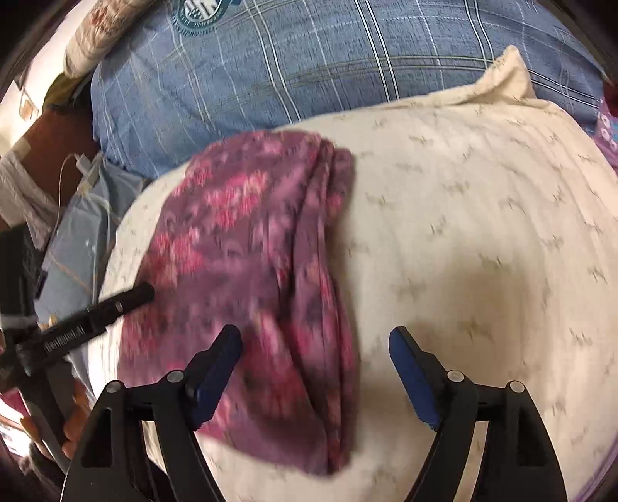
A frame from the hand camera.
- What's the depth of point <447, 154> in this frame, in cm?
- Maybe 18.4cm.
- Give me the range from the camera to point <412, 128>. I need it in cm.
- I'd say 22.1cm.
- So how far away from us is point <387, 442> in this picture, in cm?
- I'd say 10.4cm.
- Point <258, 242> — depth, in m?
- Its depth is about 0.148m.
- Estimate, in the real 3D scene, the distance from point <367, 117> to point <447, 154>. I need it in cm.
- ~12.4cm
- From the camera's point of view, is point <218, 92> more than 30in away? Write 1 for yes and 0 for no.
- 0
